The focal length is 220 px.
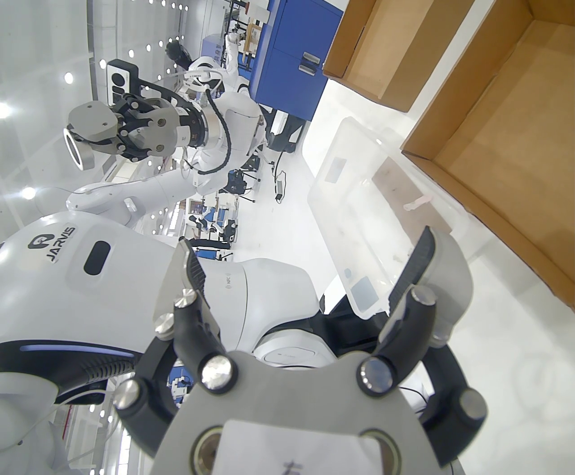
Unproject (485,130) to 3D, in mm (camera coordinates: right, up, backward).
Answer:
(241, 121, -268)

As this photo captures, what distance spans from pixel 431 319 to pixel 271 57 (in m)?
1.58

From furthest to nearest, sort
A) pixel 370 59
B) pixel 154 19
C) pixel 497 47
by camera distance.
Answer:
pixel 154 19, pixel 370 59, pixel 497 47

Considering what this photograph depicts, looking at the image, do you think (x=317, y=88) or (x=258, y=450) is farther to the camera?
(x=317, y=88)

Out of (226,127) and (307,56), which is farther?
(307,56)

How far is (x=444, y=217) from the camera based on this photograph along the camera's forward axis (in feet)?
1.02

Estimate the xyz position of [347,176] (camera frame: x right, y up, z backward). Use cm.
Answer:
(11.9, 11.2, -48.9)

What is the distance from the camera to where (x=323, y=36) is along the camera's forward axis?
49.64 inches

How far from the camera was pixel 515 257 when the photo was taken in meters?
0.23

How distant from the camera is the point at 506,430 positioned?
0.683 ft

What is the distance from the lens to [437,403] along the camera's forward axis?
0.216 ft

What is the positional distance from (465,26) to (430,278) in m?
0.44

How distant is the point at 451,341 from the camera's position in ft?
0.91

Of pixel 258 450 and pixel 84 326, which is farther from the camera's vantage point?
pixel 84 326

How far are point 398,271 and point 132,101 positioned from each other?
45.4 cm

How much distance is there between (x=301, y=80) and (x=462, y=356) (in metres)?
1.58

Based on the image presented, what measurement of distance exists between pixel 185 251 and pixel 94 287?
338mm

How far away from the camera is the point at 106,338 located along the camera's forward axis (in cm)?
31.0

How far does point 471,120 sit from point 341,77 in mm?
429

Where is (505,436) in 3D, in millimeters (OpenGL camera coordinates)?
(228, -233, -208)

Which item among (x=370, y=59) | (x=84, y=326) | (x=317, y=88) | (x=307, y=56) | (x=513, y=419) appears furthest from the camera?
(x=317, y=88)

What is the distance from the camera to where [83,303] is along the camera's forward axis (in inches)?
11.46

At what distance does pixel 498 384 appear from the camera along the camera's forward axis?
226 mm
